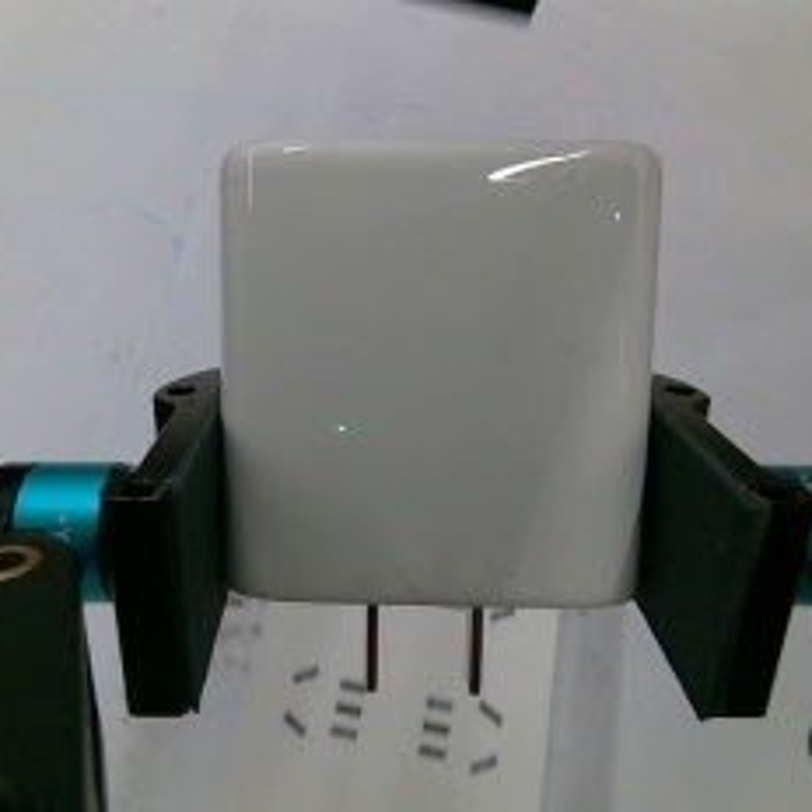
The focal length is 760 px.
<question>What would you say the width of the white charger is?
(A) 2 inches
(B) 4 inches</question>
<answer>A</answer>
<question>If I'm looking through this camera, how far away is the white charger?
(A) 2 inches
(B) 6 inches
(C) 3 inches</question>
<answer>C</answer>
